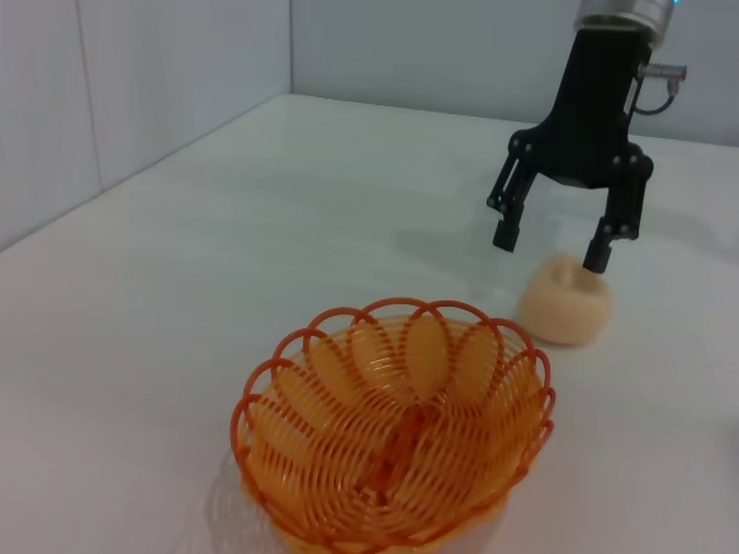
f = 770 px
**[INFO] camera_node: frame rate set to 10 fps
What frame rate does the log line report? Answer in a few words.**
10 fps

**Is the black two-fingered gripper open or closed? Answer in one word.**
Open

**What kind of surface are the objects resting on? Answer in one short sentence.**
They are resting on a plain white surface.

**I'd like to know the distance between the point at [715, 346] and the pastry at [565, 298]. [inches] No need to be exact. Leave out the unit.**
4

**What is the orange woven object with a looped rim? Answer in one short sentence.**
It is a basket.

